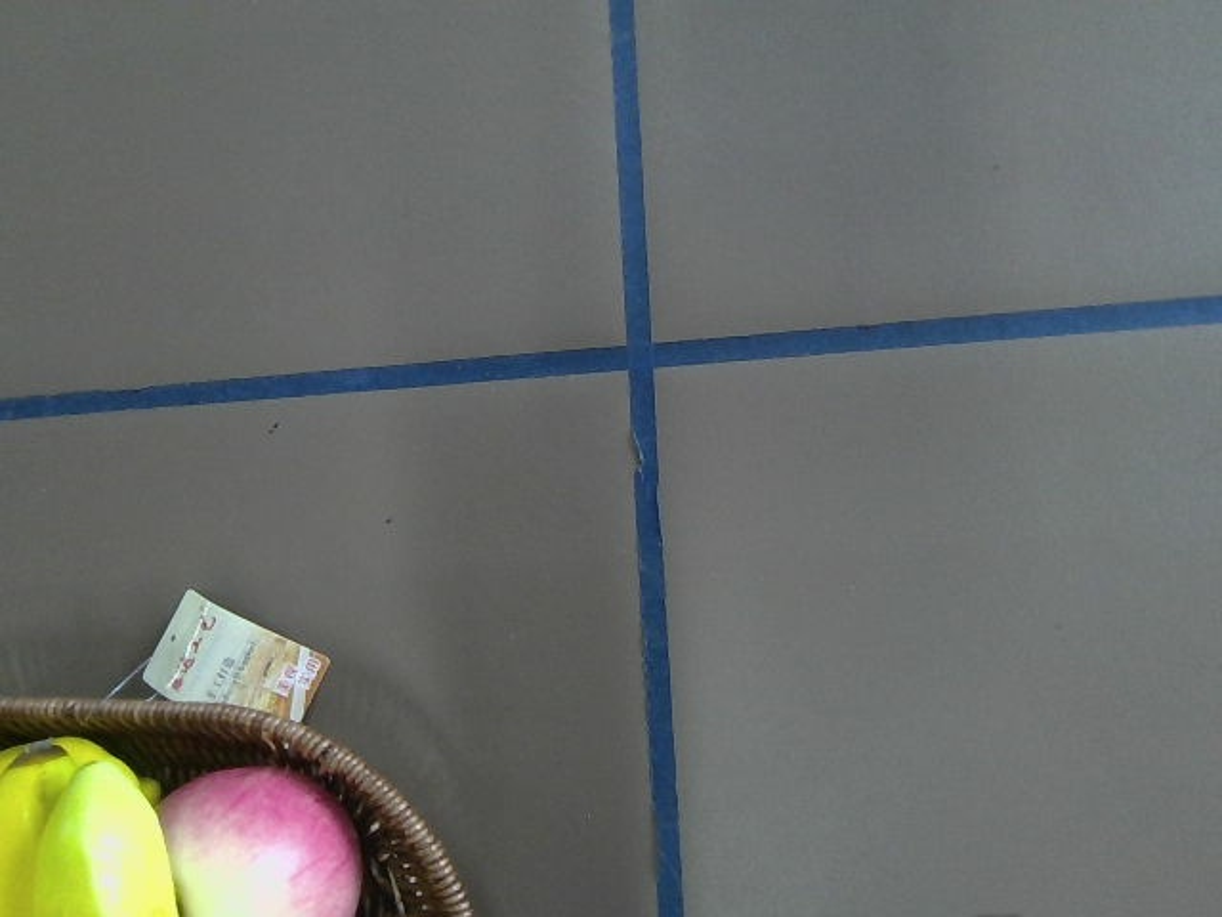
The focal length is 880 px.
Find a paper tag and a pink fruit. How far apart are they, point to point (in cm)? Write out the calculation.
Paper tag: pixel (214, 658), depth ≈ 37.0 cm
Pink fruit: pixel (260, 841), depth ≈ 30.2 cm
Difference in the image plane ≈ 6.6 cm
Depth difference = 37.0 − 30.2 = 6.8 cm
Total distance = √(difference in the image plane² + depth difference²) = √(6.6² + 6.8²) = 9.5 cm
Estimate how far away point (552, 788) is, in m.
0.36
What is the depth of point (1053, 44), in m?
0.33
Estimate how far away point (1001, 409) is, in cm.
33.2
